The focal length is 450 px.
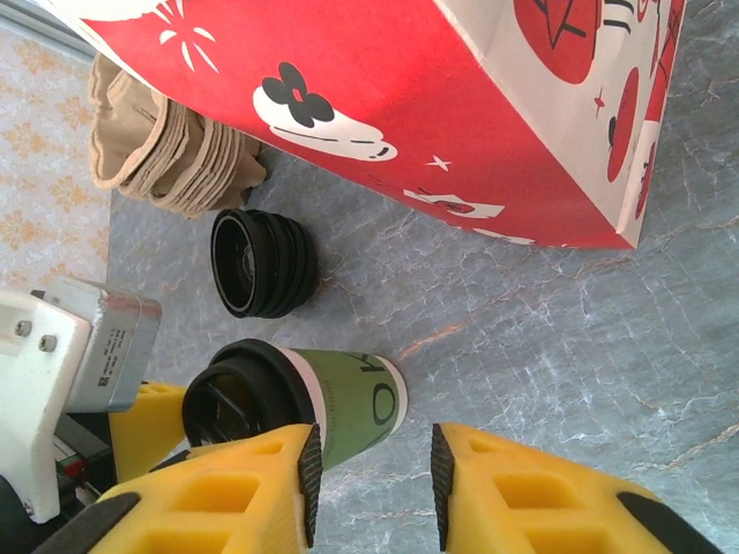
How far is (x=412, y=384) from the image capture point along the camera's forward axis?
323mm

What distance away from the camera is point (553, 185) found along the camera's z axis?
13.7 cm

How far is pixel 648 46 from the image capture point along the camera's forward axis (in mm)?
162

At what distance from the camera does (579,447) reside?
0.824ft

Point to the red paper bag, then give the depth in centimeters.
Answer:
[462, 104], 9.2 centimeters

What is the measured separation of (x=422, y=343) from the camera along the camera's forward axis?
322 mm

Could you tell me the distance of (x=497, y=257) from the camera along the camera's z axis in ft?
0.965

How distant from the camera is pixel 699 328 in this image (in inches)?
8.82

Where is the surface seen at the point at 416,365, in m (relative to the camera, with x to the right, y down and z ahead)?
(0.030, 0.066, 0.323)

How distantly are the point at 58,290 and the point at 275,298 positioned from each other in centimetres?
20.6

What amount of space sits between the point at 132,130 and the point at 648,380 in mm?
455

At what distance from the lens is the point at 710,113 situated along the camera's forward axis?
0.758 ft

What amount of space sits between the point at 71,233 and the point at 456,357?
2.255ft

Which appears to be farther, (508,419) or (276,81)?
(508,419)

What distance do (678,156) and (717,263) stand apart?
0.198 feet

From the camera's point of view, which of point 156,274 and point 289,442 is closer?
point 289,442

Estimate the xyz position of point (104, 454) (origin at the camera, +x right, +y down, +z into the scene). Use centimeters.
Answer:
(-10.2, 6.9, 17.0)

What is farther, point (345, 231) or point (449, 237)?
point (345, 231)
